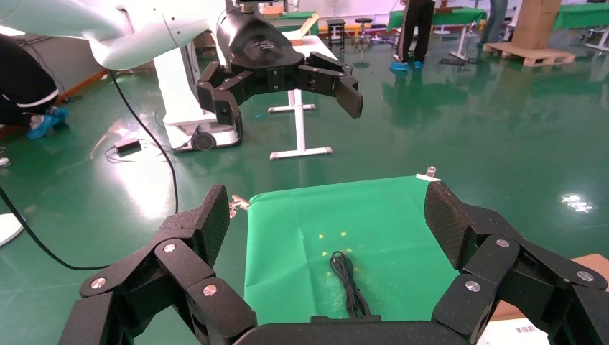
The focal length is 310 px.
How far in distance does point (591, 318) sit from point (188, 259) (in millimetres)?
107

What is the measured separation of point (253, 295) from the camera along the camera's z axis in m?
0.644

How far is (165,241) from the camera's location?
10.3 centimetres

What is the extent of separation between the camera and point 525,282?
93 mm

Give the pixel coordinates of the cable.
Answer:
[349, 282]

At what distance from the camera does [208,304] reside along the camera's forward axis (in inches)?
3.05

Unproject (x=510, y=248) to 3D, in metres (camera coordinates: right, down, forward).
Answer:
(0.063, 0.022, 0.096)

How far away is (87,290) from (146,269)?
16mm

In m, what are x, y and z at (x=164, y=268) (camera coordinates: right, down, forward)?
(-0.044, 0.028, 0.095)

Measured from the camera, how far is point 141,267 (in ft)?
0.312

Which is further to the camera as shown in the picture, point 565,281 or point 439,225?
point 439,225

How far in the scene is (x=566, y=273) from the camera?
8.8 cm

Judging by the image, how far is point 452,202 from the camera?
12.6cm

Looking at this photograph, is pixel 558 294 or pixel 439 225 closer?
pixel 558 294

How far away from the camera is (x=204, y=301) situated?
7.8cm

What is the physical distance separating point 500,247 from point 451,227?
2.8cm
